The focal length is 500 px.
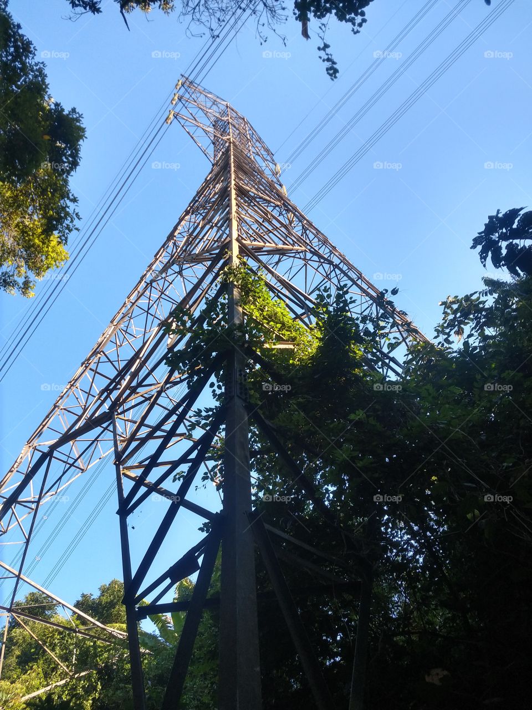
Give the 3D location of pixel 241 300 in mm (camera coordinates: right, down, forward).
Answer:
(-289, -632, 5891)

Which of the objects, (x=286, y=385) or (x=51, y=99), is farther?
(x=51, y=99)

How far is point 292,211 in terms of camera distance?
37.0ft

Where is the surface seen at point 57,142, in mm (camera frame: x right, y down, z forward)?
(-3333, -3395, 8039)

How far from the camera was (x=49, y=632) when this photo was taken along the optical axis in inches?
784

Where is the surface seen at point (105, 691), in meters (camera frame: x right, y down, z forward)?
(-4.80, 10.05, 15.05)

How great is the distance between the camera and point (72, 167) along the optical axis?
324 inches

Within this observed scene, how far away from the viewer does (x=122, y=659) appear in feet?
50.2

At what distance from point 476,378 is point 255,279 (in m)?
2.79

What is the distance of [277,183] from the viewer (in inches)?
572

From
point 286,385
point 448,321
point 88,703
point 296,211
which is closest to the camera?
point 286,385

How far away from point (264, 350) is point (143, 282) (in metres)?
4.87

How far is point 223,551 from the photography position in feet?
13.2

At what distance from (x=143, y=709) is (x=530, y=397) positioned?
14.6ft

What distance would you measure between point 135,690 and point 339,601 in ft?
7.57

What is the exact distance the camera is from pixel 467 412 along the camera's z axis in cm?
502

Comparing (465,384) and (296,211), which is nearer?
(465,384)

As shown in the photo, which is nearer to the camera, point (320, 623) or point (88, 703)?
point (320, 623)

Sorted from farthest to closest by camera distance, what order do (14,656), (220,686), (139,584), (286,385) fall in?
(14,656)
(286,385)
(139,584)
(220,686)

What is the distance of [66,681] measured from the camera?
52.7 ft

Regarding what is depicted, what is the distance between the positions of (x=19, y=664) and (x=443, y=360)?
25361mm

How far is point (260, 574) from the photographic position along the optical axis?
5.68 m

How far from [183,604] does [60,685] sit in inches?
611
